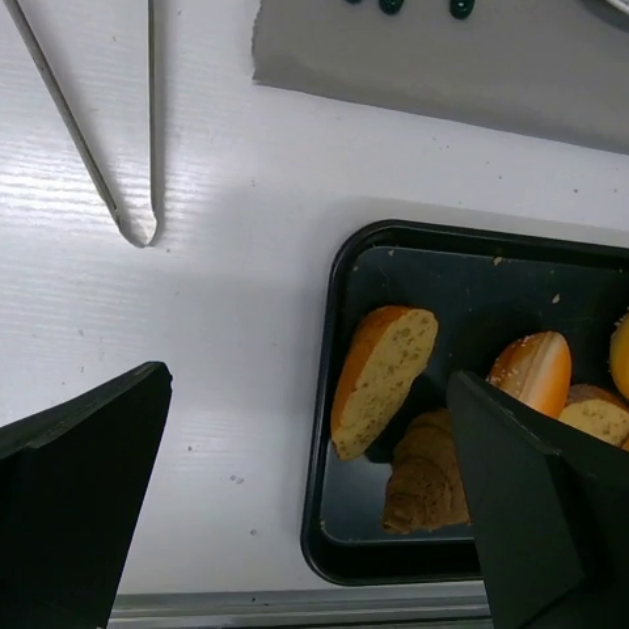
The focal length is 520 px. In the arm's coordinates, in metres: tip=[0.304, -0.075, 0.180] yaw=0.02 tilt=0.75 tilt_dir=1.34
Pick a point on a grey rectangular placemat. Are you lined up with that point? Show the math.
Grey rectangular placemat: pixel (566, 71)
Going straight down, the gripper lands at: (255, 303)
Offset right in the image ~ 0.193 m
Offset up in the image ~ 0.142 m
Image right, in the arm's axes = (cos(yaw), sin(yaw)) = (cos(0.02), sin(0.02)) = (1.000, 0.020)
Image up, in the arm's axes = (-sin(yaw), cos(yaw)) = (-0.020, 1.000)
Move = offset right * image right + offset up * image up = 0.193 * (1.000, 0.020) + 0.142 * (-0.020, 1.000) = (0.190, 0.146) m
Goal = tip + move = (0.304, -0.075) + (0.190, 0.146) = (0.494, 0.071) m
Length of the move = sqrt(0.190**2 + 0.146**2) = 0.240 m
Lined up (within 0.02 m)? 0.240 >= 0.02, so no
